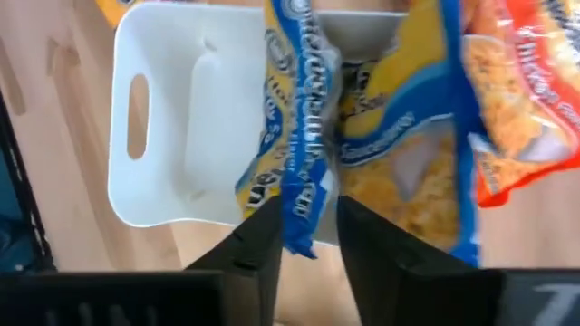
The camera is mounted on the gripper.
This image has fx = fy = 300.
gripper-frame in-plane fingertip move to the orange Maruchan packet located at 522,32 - right: 12.7 centimetres, up: 6.7 centimetres
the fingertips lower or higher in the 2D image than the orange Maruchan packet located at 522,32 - lower
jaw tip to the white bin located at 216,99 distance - 17.1 centimetres
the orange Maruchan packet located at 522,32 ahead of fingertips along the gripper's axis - 9.4 centimetres
